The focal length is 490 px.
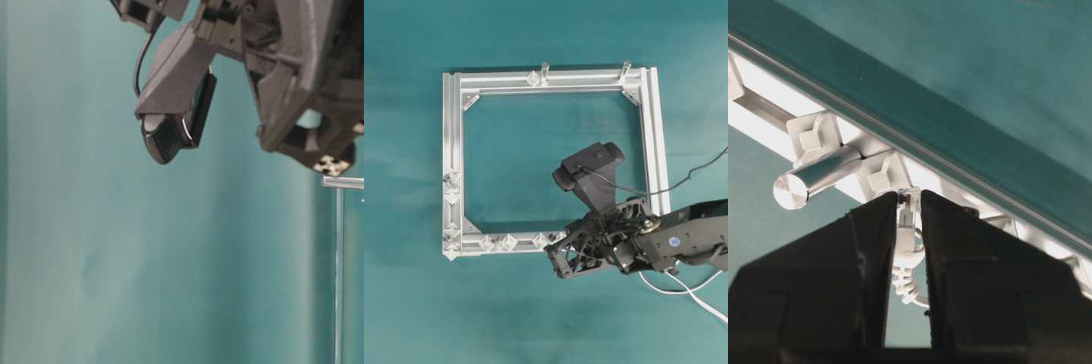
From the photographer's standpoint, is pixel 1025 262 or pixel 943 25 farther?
pixel 943 25

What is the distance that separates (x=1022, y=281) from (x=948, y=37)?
150mm

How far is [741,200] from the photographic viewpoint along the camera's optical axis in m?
0.254

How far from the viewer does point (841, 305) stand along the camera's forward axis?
73 millimetres

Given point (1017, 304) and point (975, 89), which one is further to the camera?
point (975, 89)

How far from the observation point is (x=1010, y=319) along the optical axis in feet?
0.235

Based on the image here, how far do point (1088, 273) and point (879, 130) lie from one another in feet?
0.326

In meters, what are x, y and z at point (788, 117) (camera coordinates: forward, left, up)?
(0.203, 0.050, 0.027)

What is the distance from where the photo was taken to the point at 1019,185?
0.703ft

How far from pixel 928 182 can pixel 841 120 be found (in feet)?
0.138

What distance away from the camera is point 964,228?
0.353 feet

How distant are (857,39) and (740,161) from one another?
0.086m

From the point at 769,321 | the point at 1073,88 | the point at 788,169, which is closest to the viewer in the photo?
the point at 769,321

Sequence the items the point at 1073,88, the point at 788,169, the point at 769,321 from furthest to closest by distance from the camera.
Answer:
1. the point at 788,169
2. the point at 1073,88
3. the point at 769,321

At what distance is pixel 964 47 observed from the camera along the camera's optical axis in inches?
8.22

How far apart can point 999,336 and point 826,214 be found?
0.595 feet

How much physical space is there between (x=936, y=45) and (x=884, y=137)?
0.160ft

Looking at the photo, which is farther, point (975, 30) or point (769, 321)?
point (975, 30)

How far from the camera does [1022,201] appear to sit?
21.3 centimetres

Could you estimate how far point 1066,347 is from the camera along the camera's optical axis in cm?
6.7

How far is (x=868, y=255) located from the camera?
9.1cm

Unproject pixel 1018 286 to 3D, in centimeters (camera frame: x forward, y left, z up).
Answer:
(7.9, -1.8, -1.7)

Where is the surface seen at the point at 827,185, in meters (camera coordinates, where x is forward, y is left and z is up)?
(0.166, 0.028, -0.001)
